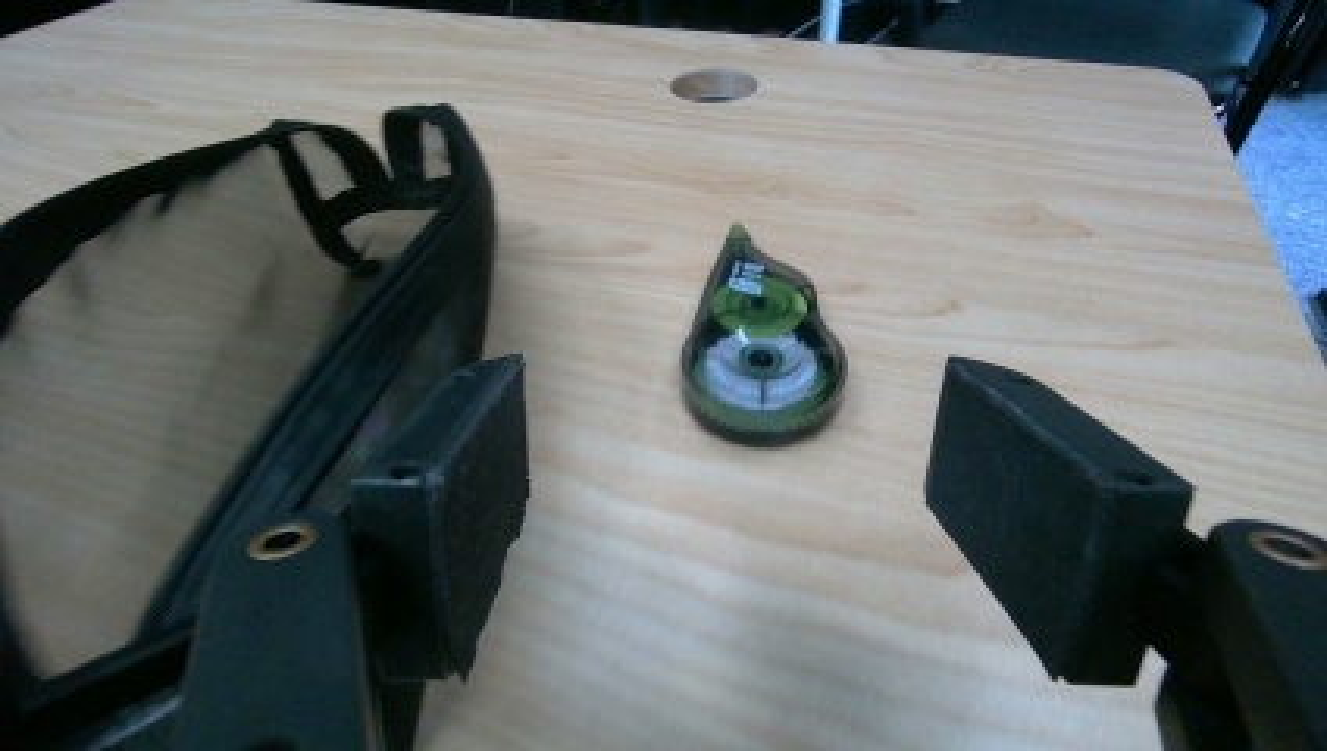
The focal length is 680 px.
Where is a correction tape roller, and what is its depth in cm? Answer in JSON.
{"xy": [762, 352], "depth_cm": 20.4}
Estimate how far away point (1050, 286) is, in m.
0.242
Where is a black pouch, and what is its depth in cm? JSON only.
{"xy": [186, 308], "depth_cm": 25.8}
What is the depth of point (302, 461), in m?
0.112
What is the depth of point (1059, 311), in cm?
23.2
